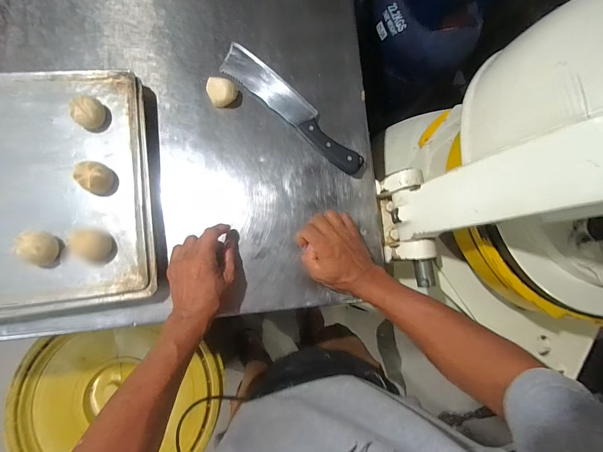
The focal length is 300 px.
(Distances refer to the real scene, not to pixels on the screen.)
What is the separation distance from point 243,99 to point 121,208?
0.856ft

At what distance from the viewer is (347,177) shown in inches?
20.50

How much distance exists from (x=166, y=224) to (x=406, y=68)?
76.1cm

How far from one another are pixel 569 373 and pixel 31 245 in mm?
871

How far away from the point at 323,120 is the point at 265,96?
0.353 ft

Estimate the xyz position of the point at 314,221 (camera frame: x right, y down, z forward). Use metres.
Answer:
(0.019, -0.007, 0.460)

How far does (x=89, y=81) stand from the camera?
0.45 metres

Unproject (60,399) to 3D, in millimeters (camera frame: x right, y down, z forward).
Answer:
(-543, 391, 683)

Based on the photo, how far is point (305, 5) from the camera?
55.6 cm

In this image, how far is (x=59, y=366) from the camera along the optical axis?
0.69 metres

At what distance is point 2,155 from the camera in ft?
1.40

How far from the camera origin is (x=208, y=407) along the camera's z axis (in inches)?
27.72

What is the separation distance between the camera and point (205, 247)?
1.357 ft

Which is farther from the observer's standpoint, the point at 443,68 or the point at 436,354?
the point at 443,68

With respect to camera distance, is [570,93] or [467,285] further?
[467,285]

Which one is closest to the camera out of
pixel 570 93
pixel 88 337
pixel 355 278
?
pixel 570 93

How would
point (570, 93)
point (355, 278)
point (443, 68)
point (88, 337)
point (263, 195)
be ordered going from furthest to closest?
point (443, 68) → point (88, 337) → point (263, 195) → point (355, 278) → point (570, 93)

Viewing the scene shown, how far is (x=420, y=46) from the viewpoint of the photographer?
788 mm

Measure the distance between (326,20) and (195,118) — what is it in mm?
308

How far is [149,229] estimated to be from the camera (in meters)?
0.44

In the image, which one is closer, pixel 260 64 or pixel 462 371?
pixel 462 371

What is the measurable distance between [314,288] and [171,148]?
0.32 meters

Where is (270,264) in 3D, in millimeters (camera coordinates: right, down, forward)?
(-49, 61, 484)
